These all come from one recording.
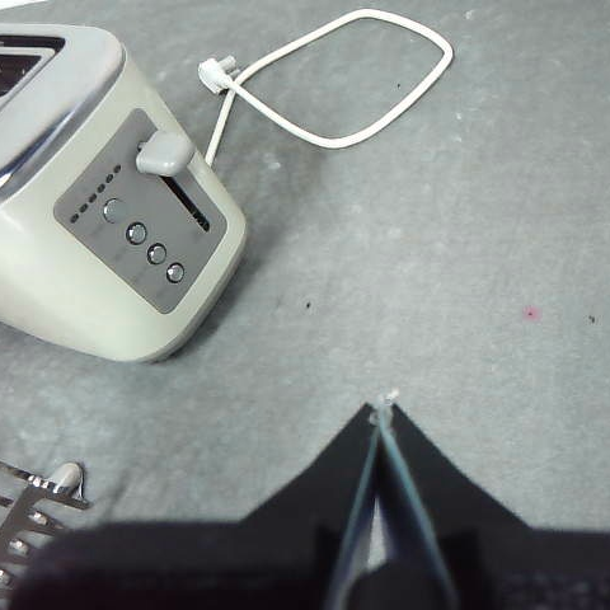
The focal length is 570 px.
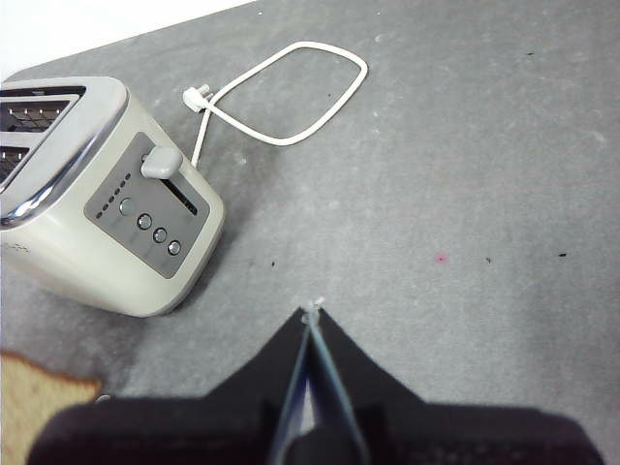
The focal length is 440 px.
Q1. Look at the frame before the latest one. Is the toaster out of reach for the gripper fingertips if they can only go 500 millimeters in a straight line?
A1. no

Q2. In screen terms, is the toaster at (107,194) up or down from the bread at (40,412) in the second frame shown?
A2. up

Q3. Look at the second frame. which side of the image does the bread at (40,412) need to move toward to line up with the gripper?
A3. right

